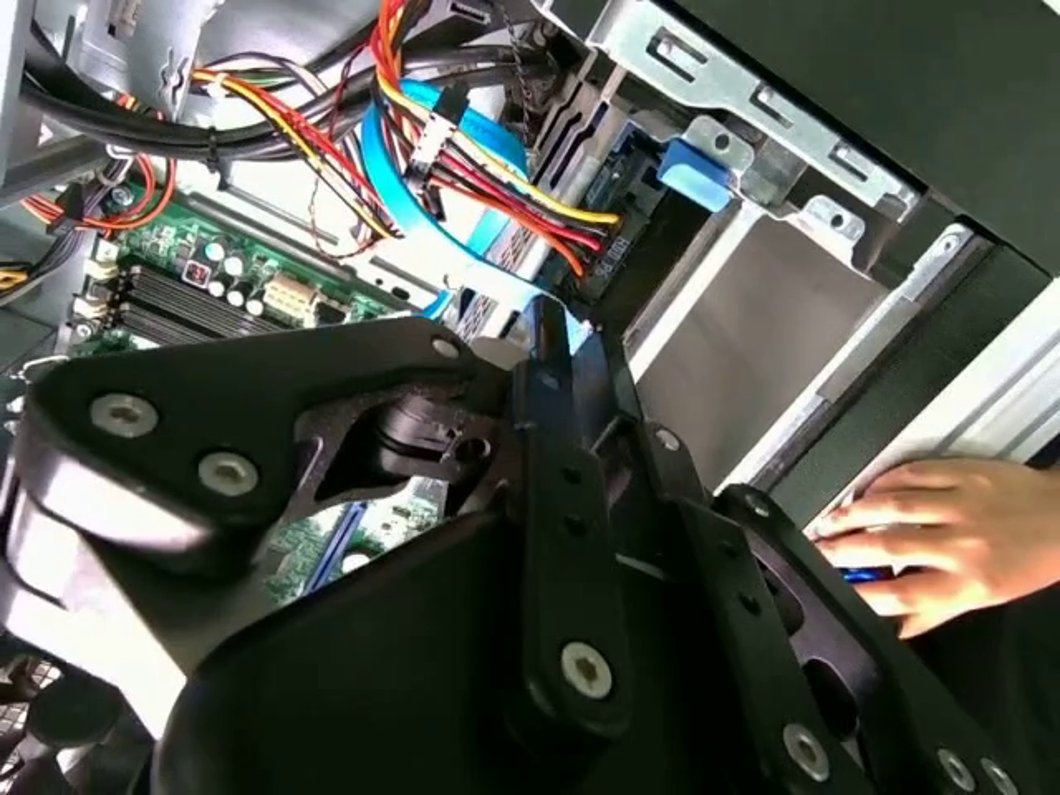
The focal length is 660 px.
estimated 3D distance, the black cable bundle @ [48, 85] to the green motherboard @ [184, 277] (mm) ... 114
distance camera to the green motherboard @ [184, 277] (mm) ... 293
